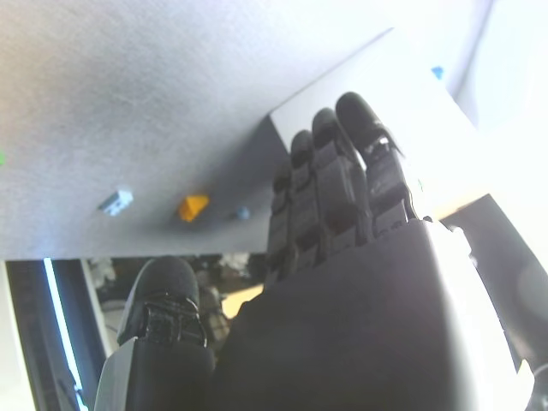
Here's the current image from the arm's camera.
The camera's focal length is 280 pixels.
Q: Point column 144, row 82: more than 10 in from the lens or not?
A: no
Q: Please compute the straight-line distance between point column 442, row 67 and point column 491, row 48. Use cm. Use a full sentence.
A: As the crow flies, point column 442, row 67 to point column 491, row 48 is 5.5 cm.
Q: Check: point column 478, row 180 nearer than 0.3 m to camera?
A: yes
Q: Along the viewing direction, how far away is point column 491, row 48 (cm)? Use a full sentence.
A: The estimated depth of point column 491, row 48 from the camera is 33.2 cm.
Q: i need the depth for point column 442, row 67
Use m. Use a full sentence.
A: Measured from the camera, point column 442, row 67 is 0.357 m away.
